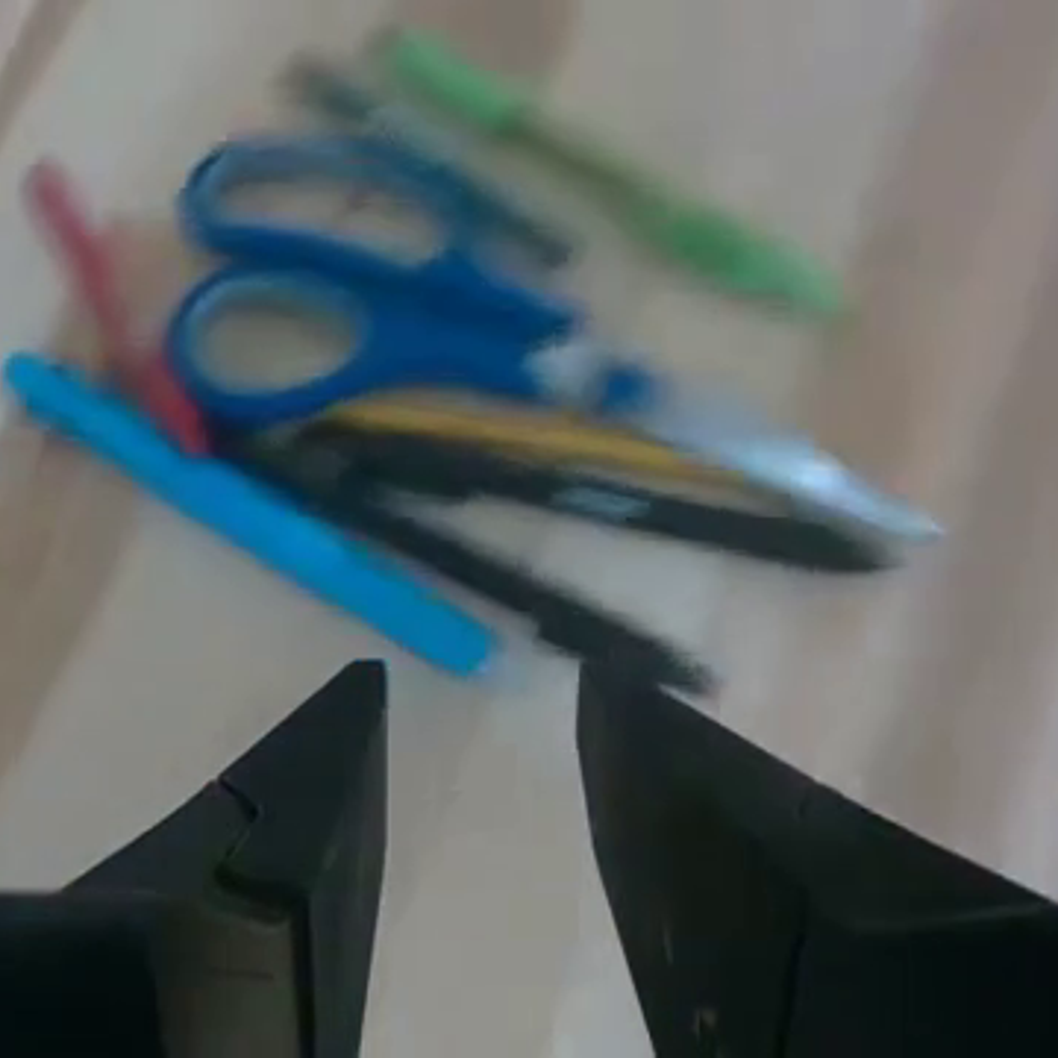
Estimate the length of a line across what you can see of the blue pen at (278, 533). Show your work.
Real size ≈ 13.3 cm
Edges: (6, 363), (487, 663)
Size in the image = √((487 - 6)² + (663 - 363)²) = 567 px
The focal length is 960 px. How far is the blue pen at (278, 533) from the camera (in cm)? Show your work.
Distance = focal length · real size / size in the image = 960 · 13.3 / 567 = 22.5 cm
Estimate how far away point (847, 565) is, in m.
0.226
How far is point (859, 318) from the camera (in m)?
0.240
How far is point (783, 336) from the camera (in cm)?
23.9
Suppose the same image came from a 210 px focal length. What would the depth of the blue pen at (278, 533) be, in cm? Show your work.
Distance = focal length · real size / size in the image = 210 · 13.3 / 567 = 4.9 cm
